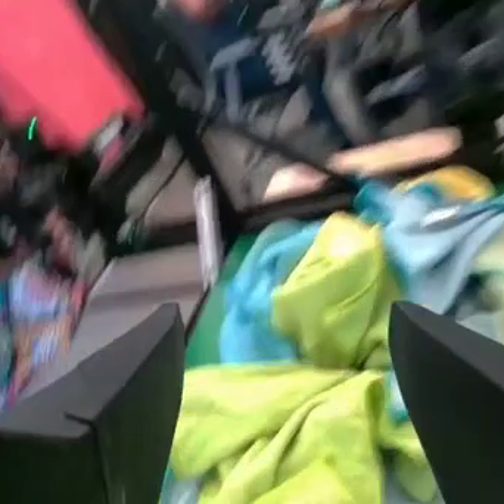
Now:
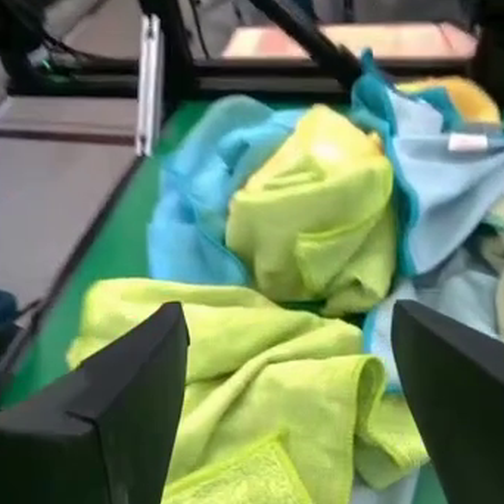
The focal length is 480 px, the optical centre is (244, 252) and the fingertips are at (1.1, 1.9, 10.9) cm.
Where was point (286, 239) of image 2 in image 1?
[315, 315]
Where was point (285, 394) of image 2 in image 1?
[327, 426]
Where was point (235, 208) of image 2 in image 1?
[273, 300]
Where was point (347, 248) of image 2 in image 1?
[362, 313]
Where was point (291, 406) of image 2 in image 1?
[332, 434]
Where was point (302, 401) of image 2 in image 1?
[341, 428]
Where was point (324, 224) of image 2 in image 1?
[339, 297]
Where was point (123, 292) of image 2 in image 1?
[203, 377]
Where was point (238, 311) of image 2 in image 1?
[288, 377]
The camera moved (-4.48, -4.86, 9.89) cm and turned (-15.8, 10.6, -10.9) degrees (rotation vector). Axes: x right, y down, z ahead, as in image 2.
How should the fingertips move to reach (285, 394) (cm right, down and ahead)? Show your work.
Match in image 1: (327, 426)
Lens distortion: small
Without the rotation = (327, 426) rotated by (15.8, -10.6, 10.9) degrees = (215, 289)
Disparity in y = 289 - 394 = -105 px
Pixels from centre = 289 - 252 = 37 px
Depth = (focal length * move down - pixels from centre * move ahead) / disparity = (480 * (-4.86) - 37 * 9.89) / (-105) = (-2332.8 - 365.93) / (-105) = -2698.73 / (-105) = 25.7 cm
Right of the camera = (x - centre x) * depth / focal length = (285 - 244) * 25.7 / 480 = 2.2 cm
Down from the camera = (y - centre y) * depth / focal length = (394 - 252) * 25.7 / 480 = 7.6 cm
From the fingertips = (right, down, depth) - fingertips = (2.2, 7.6, 25.7) - (1.1, 1.9, 10.9) = (1.1, 5.7, 14.8) cm
Is that point where the fingertips would close? no
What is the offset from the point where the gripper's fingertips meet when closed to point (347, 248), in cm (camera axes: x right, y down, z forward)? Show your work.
Match in image 1: (362, 313)
Lens distortion: small
Without the rotation = (362, 313) rotated by (15.8, -10.6, 10.9) degrees = (270, 193)
Disparity in x = 270 - 347 = -77 px
Pixels from centre = 270 - 244 = 26 px
Depth = (focal length * move right - pixels from centre * move ahead) / disparity = (480 * (-4.48) - 26 * 9.89) / (-77) = (-2150.4 - 257.14) / (-77) = -2407.54 / (-77) = 31.3 cm
Right of the camera = (x - centre x) * depth / focal length = (347 - 244) * 31.3 / 480 = 6.7 cm
Down from the camera = (y - centre y) * depth / focal length = (248 - 252) * 31.3 / 480 = -0.3 cm
From the fingertips = (right, down, depth) - fingertips = (6.7, -0.3, 31.3) - (1.1, 1.9, 10.9) = (5.6, -2.2, 20.4) cm
Is that point where the fingertips would close? no
